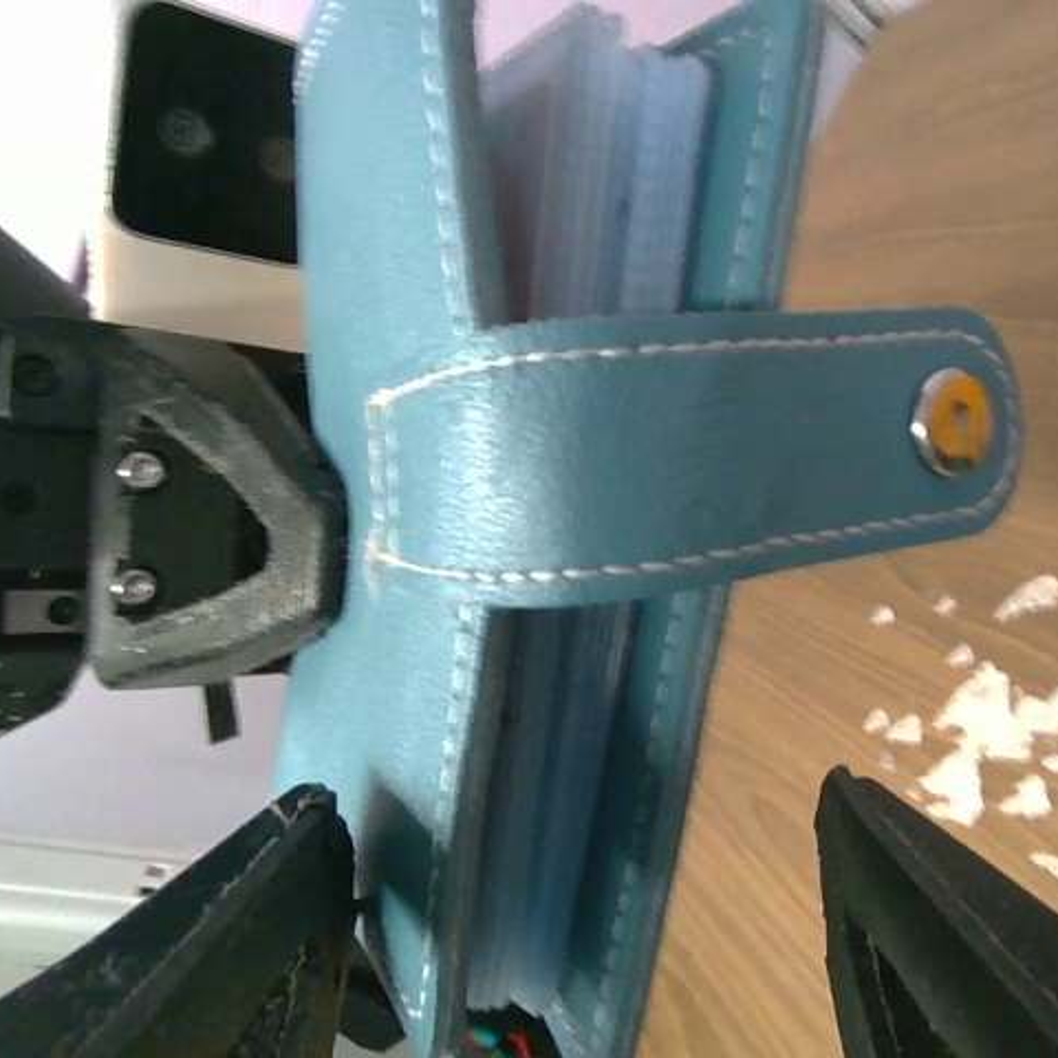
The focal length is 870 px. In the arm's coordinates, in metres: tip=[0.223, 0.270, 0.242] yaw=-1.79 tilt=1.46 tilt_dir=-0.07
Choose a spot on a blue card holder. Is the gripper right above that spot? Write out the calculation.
Blue card holder: pixel (640, 463)
Spot straight below the gripper: (587, 828)
Offset right in the picture ≈ 0.042 m
Offset up in the picture ≈ -0.003 m
Picture right, in the arm's axes = (cos(yaw), sin(yaw)) = (cos(-1.79), sin(-1.79)) = (-0.217, -0.976)
Picture up, in the arm's axes = (-sin(yaw), cos(yaw)) = (0.976, -0.217)
Move = offset right × picture right + offset up × picture up = 0.042 × (-0.217, -0.976) + (-0.003) × (0.976, -0.217) = (-0.012, -0.040) m
Target = tip + move = (0.223, 0.270) + (-0.012, -0.040) = (0.211, 0.230) m
Distance to move = √((-0.012)² + (-0.040)²) = 0.042 m
Lined up (within 0.02 m)? 0.042 ≥ 0.02, so no
